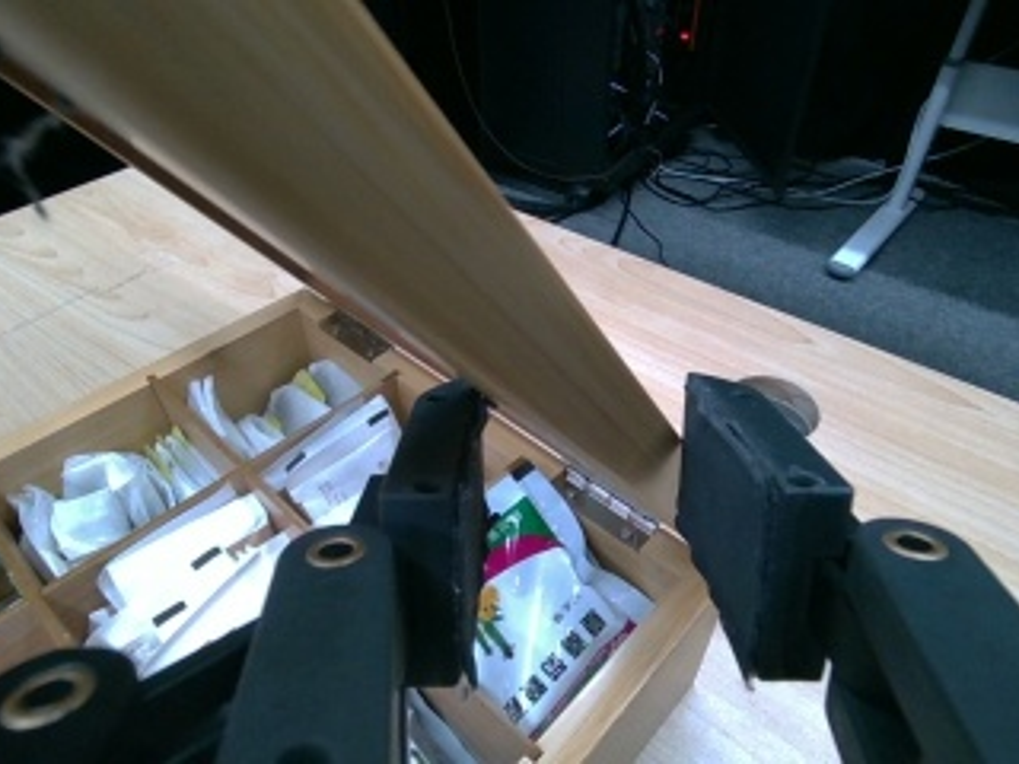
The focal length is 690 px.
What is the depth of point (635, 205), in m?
1.867
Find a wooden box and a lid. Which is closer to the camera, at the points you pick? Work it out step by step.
Wooden box: pixel (253, 354), depth ≈ 30.6 cm
Lid: pixel (262, 103), depth ≈ 4.3 cm
Compare the depths: 4.3 < 30.6
Closer to the camera: lid
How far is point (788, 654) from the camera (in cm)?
7.6
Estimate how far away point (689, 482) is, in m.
0.096
